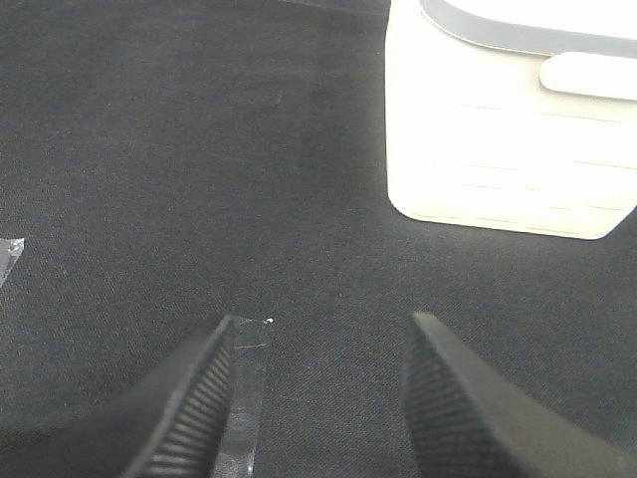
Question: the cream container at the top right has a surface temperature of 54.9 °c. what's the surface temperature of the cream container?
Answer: 54.9 °c

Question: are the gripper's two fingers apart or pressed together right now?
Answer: apart

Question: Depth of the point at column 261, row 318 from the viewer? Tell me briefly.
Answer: It's roughly 38.5 cm from the lens.

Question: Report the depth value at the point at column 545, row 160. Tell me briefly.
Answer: It's roughly 38.4 cm from the lens.

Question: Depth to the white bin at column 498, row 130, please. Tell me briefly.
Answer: The white bin at column 498, row 130 sits about 36.5 cm away.

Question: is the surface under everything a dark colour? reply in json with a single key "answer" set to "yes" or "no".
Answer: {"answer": "yes"}

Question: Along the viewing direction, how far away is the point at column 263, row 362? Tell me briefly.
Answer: I'd say 36.2 cm.

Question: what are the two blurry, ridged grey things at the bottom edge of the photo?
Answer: gripper fingers

